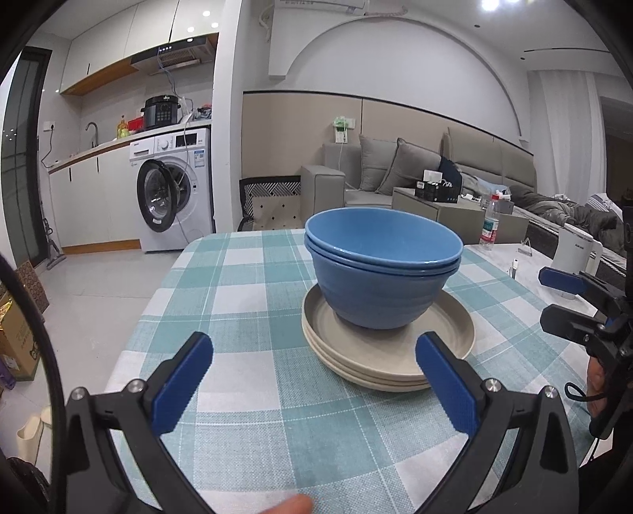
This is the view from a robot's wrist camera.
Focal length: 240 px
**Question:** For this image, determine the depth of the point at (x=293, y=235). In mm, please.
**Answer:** 579 millimeters.

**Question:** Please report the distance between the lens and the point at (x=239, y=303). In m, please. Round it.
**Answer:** 0.33 meters.

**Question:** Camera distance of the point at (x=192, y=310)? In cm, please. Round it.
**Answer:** 30 centimeters.

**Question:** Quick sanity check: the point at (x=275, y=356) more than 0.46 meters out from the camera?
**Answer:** No.

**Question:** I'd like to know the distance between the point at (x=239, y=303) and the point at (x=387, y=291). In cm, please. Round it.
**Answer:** 21 centimeters.

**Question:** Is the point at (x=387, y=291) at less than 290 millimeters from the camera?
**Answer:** Yes.

